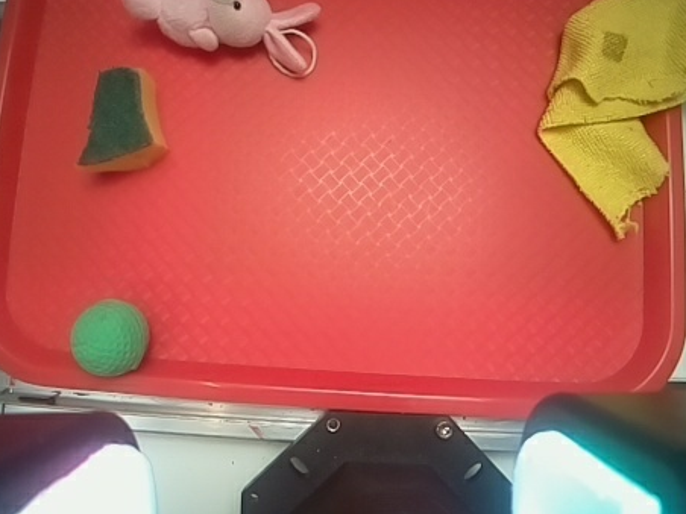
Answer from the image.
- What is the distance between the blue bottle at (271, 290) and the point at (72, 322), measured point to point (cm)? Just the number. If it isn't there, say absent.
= absent
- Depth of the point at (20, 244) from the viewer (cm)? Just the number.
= 30
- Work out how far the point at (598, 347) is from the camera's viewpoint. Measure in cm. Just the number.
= 30
